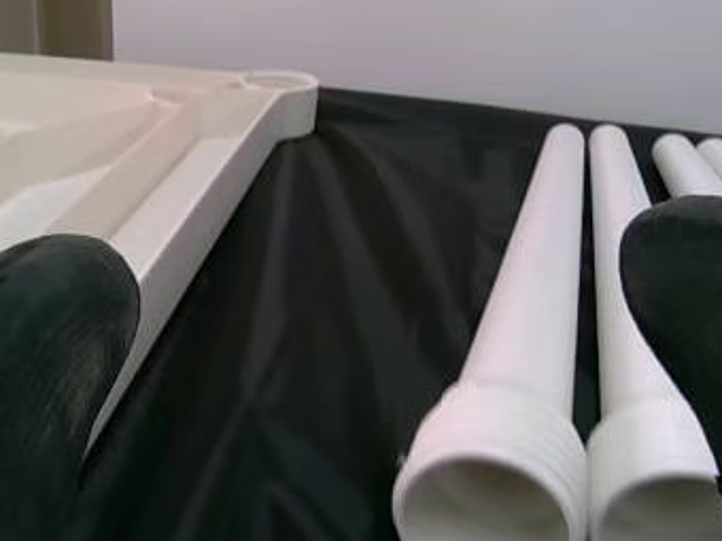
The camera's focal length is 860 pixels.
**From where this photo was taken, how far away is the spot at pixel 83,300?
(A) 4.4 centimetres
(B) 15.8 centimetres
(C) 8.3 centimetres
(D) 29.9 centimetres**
C

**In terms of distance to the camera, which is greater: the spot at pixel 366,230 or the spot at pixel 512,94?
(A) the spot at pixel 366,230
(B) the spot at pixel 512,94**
B

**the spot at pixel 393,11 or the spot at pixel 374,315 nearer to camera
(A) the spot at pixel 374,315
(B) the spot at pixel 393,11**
A

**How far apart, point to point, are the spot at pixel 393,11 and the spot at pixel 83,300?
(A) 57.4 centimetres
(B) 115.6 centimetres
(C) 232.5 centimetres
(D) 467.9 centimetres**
A

